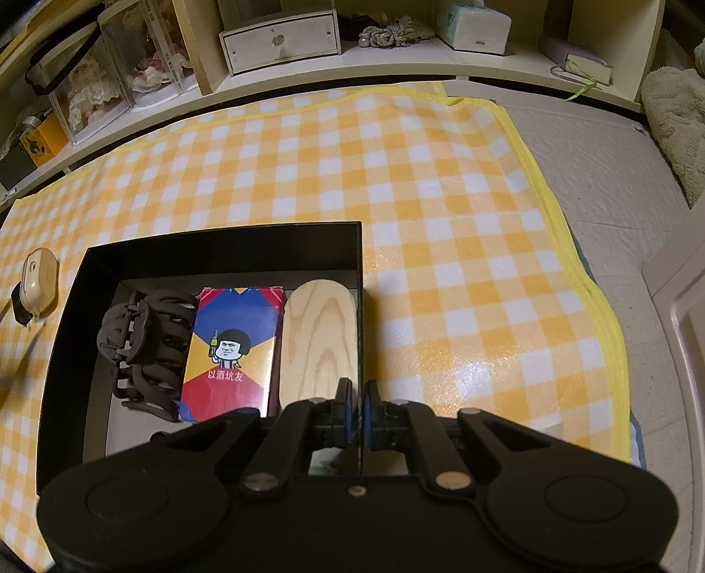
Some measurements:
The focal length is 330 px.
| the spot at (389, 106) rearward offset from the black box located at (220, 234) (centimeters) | 10.7 |
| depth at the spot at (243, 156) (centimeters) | 28.3 |
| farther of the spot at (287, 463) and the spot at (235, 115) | spot at (235, 115) |
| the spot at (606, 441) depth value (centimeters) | 14.7 |
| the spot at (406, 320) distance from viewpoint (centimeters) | 20.7 |
